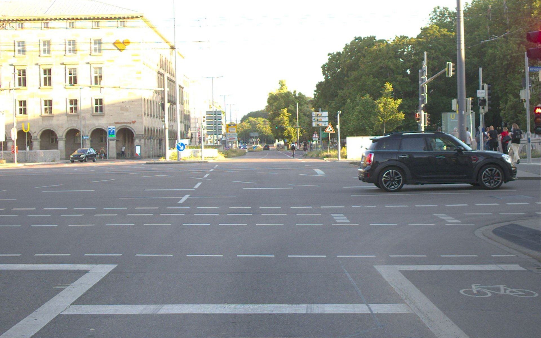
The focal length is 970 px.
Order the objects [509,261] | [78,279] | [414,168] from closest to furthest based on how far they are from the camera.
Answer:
1. [78,279]
2. [509,261]
3. [414,168]

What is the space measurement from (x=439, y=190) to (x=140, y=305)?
1769 centimetres

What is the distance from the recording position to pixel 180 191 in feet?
90.8

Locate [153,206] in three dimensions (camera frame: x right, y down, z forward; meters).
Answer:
(-2.67, 0.94, 22.41)

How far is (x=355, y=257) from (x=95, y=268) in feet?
11.7

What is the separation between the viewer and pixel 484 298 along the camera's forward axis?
973 cm

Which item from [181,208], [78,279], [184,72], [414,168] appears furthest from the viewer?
[184,72]

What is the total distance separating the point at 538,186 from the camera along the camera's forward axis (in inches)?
1063

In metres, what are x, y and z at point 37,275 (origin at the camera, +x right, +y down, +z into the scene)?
(-2.75, 1.29, 11.46)

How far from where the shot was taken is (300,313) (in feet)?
29.4

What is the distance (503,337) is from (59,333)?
3.67 meters

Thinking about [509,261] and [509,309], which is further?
[509,261]

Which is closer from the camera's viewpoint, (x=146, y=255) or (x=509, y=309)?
(x=509, y=309)

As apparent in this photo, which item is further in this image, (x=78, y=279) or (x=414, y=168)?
(x=414, y=168)

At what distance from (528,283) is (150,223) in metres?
8.70

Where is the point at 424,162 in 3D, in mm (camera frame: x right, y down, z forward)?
(4164, -77, 25831)

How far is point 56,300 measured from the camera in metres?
9.65

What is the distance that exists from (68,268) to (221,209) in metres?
9.35

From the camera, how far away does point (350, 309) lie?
29.8ft

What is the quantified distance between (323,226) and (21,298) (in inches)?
338

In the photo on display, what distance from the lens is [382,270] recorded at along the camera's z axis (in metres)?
12.0

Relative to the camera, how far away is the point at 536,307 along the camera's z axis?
9.24 m

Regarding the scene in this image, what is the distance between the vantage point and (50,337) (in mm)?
7923
